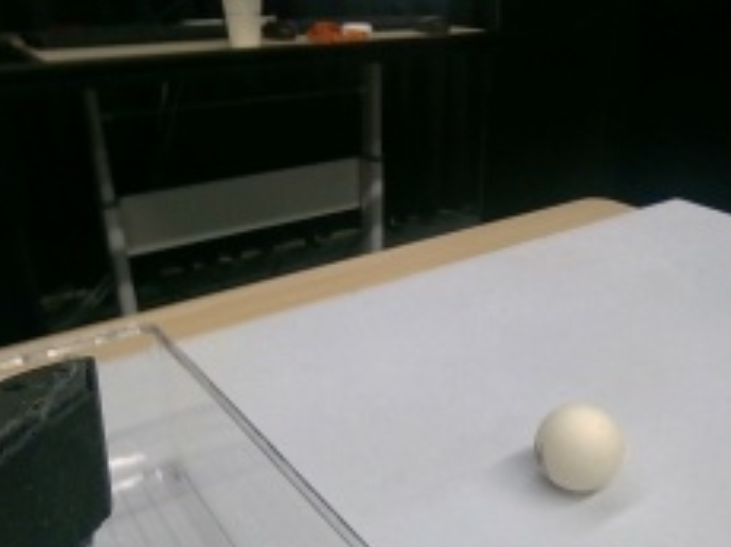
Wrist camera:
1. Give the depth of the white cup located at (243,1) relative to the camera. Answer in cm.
126.5 cm
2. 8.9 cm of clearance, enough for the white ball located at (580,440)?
Yes
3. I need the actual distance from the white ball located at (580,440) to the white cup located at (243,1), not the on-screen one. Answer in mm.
1215 mm
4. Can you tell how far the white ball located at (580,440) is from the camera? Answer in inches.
12.1 in
